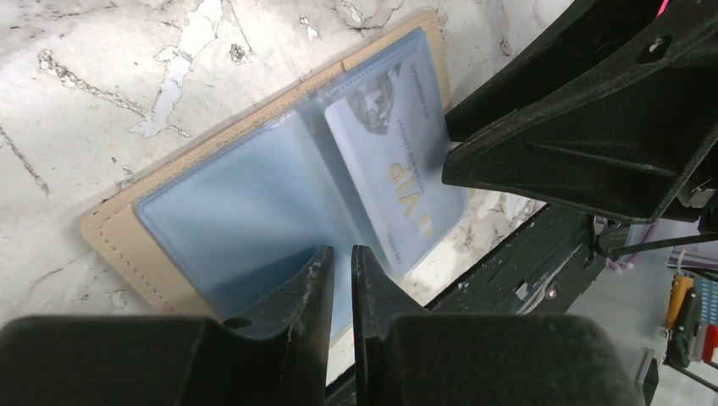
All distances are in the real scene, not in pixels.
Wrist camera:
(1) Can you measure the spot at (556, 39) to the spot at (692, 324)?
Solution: About 0.839m.
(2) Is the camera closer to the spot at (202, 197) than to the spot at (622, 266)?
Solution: Yes.
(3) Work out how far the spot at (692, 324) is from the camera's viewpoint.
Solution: About 0.700m.
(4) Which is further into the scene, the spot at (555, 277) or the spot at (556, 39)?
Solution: The spot at (555, 277).
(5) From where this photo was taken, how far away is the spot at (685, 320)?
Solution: About 0.687m.
